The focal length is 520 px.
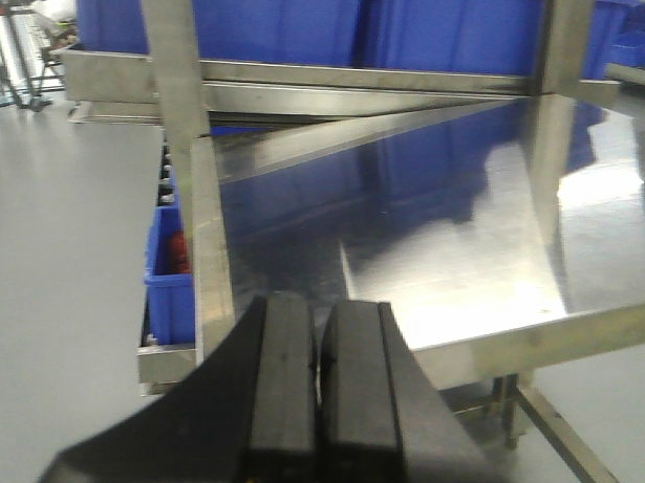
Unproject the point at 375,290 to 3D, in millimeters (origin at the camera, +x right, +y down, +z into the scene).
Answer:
(39, 36, 379)

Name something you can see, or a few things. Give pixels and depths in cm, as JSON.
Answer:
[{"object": "low crate", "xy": [166, 297], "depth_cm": 92.8}]

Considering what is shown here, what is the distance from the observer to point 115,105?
0.736 metres

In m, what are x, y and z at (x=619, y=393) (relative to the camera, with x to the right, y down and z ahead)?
(0.710, 0.364, 1.289)

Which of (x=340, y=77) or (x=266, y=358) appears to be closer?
(x=266, y=358)

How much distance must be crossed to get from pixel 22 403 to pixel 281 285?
3.916ft

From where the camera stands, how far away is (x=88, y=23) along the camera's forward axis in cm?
74.8

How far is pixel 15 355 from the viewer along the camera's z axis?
1440 millimetres

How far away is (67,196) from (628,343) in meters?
2.478

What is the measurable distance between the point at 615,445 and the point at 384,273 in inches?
41.14

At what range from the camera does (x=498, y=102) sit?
0.844m

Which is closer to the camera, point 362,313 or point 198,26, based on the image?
point 362,313

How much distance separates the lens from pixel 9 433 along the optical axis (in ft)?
3.924

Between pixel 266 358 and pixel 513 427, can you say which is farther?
pixel 513 427

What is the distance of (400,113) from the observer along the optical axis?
810 mm

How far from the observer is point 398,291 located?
1.239 ft

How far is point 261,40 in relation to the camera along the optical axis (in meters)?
0.825

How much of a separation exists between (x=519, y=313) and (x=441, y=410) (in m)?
0.293
